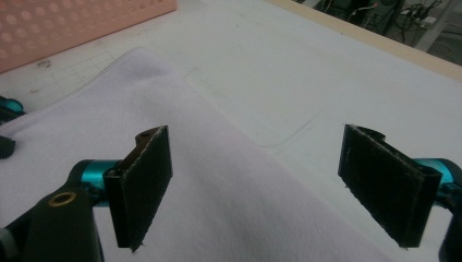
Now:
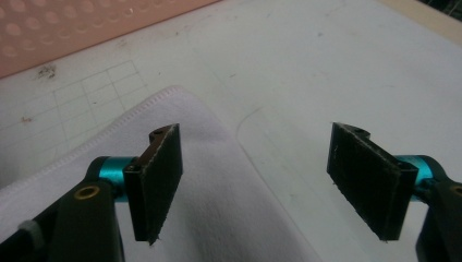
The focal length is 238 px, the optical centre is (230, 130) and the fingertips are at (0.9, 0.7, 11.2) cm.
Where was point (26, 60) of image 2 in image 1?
[29, 56]
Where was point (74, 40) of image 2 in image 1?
[63, 41]
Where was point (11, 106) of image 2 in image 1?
[19, 85]
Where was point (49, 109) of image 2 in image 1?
[50, 84]
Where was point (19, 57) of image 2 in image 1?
[23, 53]
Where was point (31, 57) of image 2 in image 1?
[32, 53]
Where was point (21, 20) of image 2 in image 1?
[27, 26]
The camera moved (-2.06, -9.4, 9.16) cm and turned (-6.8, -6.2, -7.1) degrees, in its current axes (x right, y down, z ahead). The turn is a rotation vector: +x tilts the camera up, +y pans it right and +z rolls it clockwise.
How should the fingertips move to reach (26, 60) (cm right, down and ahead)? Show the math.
In image 1: (29, 56)
Lens distortion: small
Without the rotation = (29, 56) rotated by (6.8, 6.2, 7.1) degrees = (73, 9)
Shift in y = 9 - 60 = -51 px
Pixels from centre = 9 - 130 = -121 px
Depth = (focal length * move down - pixels from centre * move ahead) / shift = (238 * (-9.4) - (-121) * 9.16) / (-51) = (-2237.2 - (-1108.36)) / (-51) = -1128.84 / (-51) = 22.1 cm
Right of the camera: about -19.2 cm
Down from the camera: about -6.6 cm
Offset = (right, down, depth) - fingertips = (-19.2, -6.6, 22.1) - (0.9, 0.7, 11.2) = (-20.1, -7.3, 10.9) cm
If I closed now, would that point be between the fingertips? no
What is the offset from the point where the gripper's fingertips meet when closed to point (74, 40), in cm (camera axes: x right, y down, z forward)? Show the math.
In image 1: (63, 41)
Lens distortion: small
Without the rotation = (63, 41) rotated by (6.8, 6.2, 7.1) degrees = (104, -4)
Shift in y = -4 - 40 = -44 px
Pixels from centre = -4 - 130 = -134 px
Depth = (focal length * move down - pixels from centre * move ahead) / shift = (238 * (-9.4) - (-134) * 9.16) / (-44) = (-2237.2 - (-1227.44)) / (-44) = -1009.76 / (-44) = 22.9 cm
Right of the camera: about -15.2 cm
Down from the camera: about -8.8 cm
Offset = (right, down, depth) - fingertips = (-15.2, -8.8, 22.9) - (0.9, 0.7, 11.2) = (-16.1, -9.5, 11.7) cm
If I closed now, would that point be between the fingertips? no
